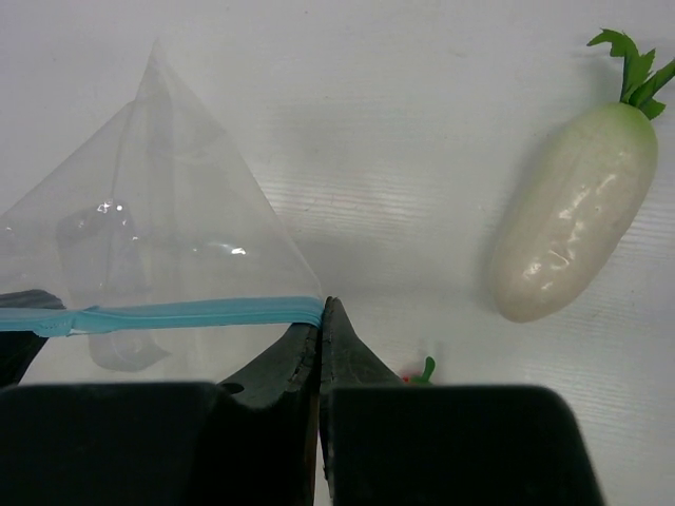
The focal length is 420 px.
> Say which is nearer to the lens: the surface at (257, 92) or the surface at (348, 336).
Looks like the surface at (348, 336).
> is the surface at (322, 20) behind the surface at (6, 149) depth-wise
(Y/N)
N.
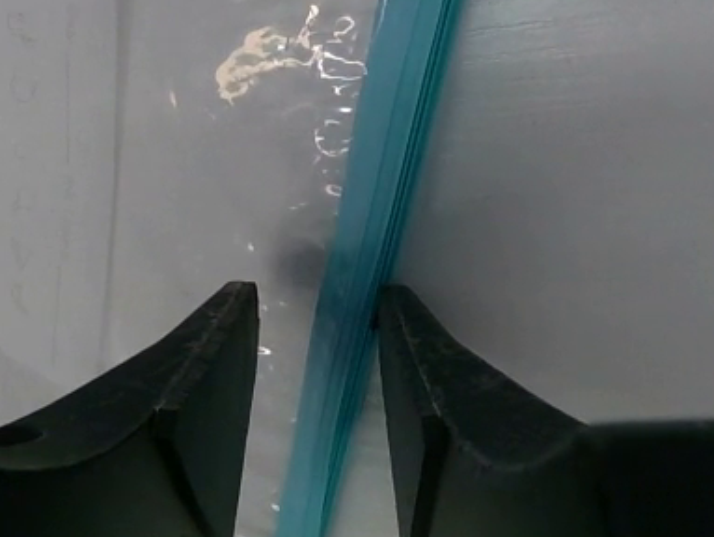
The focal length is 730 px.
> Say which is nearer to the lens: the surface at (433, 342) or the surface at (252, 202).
Looks like the surface at (433, 342).
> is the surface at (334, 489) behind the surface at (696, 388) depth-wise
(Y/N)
Y.
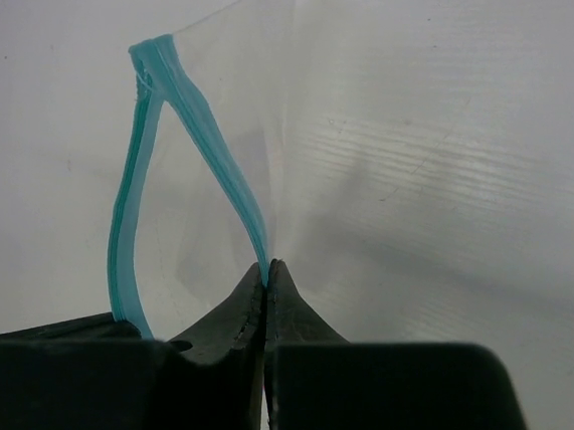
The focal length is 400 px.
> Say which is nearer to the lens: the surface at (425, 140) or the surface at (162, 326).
Looks like the surface at (425, 140).
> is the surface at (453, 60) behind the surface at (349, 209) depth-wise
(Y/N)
N.
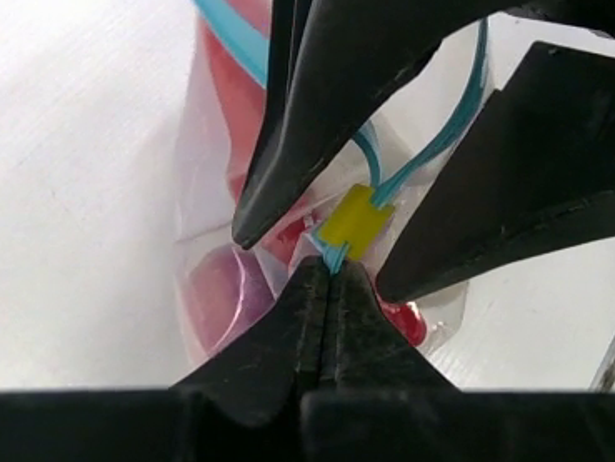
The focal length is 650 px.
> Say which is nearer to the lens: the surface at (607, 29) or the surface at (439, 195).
Looks like the surface at (607, 29).
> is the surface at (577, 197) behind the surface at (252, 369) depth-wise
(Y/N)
Y.
